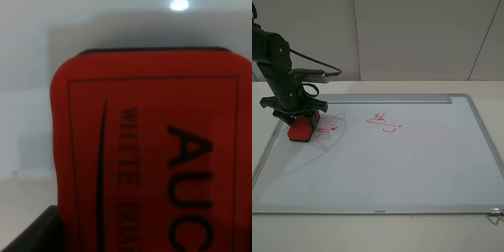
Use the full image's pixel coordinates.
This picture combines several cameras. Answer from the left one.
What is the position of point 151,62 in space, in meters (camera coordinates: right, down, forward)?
(0.006, -0.016, 0.092)

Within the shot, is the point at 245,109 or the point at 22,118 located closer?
the point at 245,109

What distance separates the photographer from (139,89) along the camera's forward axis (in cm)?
9.1

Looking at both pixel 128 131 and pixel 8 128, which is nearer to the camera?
pixel 128 131

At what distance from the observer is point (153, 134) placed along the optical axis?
0.304 feet

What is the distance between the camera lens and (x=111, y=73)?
0.301 feet

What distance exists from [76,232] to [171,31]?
0.213 ft

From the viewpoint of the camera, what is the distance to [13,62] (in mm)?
119

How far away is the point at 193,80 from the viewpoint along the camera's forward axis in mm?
90

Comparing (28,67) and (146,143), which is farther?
(28,67)

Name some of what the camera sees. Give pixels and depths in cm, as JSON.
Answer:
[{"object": "eraser", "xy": [157, 159], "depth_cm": 9.4}]

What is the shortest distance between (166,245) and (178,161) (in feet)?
0.074

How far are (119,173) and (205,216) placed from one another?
2.5cm

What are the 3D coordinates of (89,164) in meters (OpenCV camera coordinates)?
(-0.009, 0.010, 0.095)

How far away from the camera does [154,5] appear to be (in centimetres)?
11.2

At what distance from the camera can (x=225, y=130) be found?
0.091 meters

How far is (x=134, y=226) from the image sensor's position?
9.7 cm
